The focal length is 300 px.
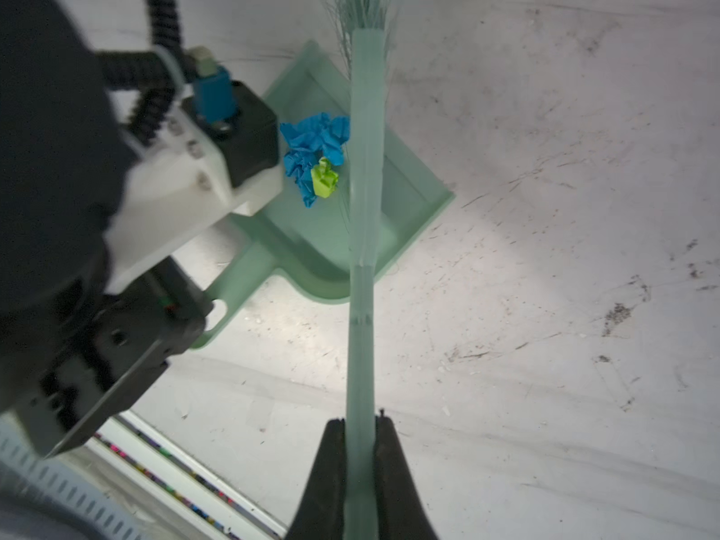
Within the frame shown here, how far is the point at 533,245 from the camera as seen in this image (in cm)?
23.4

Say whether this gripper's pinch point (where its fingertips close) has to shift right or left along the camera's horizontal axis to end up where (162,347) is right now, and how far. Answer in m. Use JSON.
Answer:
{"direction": "left", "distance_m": 0.074}

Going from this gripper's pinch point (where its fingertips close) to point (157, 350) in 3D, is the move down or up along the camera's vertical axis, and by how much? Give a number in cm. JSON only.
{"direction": "up", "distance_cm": 1.9}

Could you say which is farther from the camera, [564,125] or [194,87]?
[564,125]

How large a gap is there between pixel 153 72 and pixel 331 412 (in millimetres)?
250

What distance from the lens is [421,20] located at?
0.209 metres

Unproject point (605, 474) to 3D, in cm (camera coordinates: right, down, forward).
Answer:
(21.1, 16.4, 26.8)

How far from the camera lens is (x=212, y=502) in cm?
29.6

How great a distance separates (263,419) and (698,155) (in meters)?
0.388

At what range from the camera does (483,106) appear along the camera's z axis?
21.7 cm

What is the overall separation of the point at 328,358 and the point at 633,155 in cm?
27.1

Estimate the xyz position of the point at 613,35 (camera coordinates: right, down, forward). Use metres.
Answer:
(0.173, -0.150, 0.206)

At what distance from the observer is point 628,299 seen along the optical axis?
0.784 feet

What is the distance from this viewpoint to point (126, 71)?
0.089 m

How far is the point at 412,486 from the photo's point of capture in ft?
0.227

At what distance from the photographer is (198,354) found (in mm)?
264

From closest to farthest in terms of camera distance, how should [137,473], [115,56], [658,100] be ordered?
[115,56]
[658,100]
[137,473]

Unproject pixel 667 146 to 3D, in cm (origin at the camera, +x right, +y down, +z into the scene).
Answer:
(21.9, -8.3, 21.7)

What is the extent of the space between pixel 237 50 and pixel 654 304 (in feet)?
1.193

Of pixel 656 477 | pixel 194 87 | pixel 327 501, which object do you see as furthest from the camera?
pixel 656 477

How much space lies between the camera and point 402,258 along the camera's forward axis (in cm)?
24.0

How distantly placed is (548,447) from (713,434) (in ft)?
0.428

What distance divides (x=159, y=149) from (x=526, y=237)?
0.237 metres

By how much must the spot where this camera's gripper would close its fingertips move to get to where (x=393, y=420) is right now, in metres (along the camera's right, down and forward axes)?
(0.031, 0.073, 0.171)

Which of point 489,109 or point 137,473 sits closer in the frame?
point 489,109

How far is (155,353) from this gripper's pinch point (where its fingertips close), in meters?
0.081

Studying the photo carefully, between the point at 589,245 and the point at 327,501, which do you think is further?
the point at 589,245
